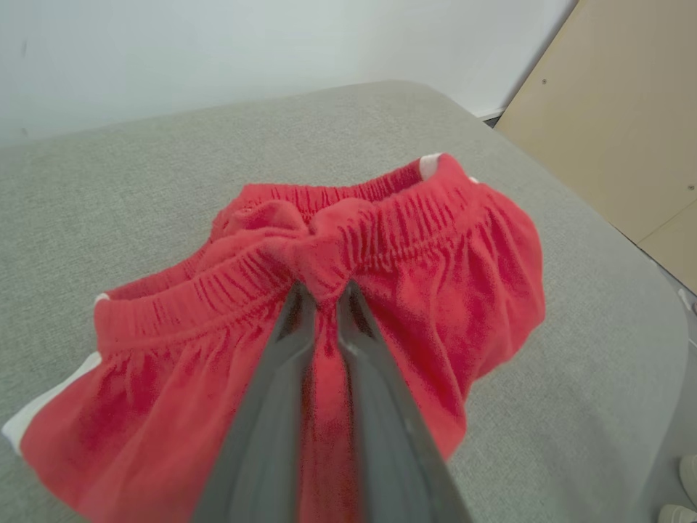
What's the distance between the spot at (x=530, y=127) and the spot at (x=570, y=318), in inches? Round it. Answer: 40
What's the distance between the spot at (x=165, y=35) and the spot at (x=626, y=182), in inches? Round it. Answer: 45
What's the distance between the spot at (x=625, y=181) and the spot at (x=132, y=181), in inches? Round it. Answer: 47
Say the depth of the spot at (x=625, y=181). Use inches. Round it. Answer: 40
Estimate how far from the lens the spot at (x=132, y=181) is. Use inches. Round it. Answer: 10
